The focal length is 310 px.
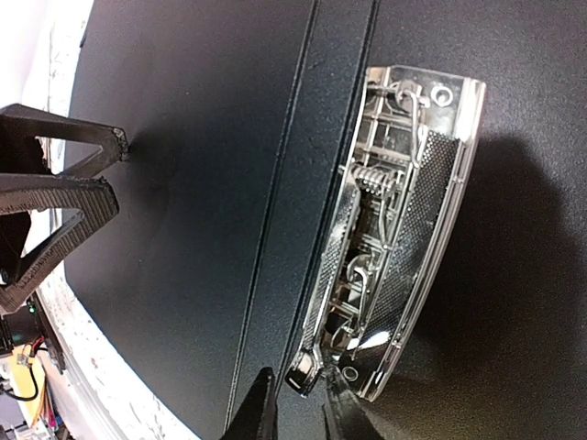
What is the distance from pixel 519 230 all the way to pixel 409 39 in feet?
0.195

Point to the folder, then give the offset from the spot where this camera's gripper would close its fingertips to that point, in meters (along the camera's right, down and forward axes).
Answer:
(183,165), offset (-0.049, -0.076, 0.034)

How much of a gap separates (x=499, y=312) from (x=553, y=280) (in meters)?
0.017

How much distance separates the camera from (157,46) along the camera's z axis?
135 mm

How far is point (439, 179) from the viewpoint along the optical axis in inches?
2.86

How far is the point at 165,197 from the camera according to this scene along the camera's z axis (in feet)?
0.450

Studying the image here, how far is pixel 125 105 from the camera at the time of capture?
0.154 metres

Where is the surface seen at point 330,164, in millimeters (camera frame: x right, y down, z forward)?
(11, -16, 92)

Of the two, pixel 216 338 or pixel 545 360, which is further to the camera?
pixel 216 338

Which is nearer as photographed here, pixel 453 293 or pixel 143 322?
pixel 453 293

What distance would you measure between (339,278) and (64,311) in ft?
1.149

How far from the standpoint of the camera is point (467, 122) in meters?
0.068

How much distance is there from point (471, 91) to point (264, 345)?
0.110 m

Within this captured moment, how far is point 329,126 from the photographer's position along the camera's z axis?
0.091m

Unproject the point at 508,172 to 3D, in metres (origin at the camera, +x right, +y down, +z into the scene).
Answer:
(0.053, -0.012, 0.065)

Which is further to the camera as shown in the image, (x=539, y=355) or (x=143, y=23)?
(x=143, y=23)

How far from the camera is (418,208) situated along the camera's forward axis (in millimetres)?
76

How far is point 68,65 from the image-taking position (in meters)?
0.219
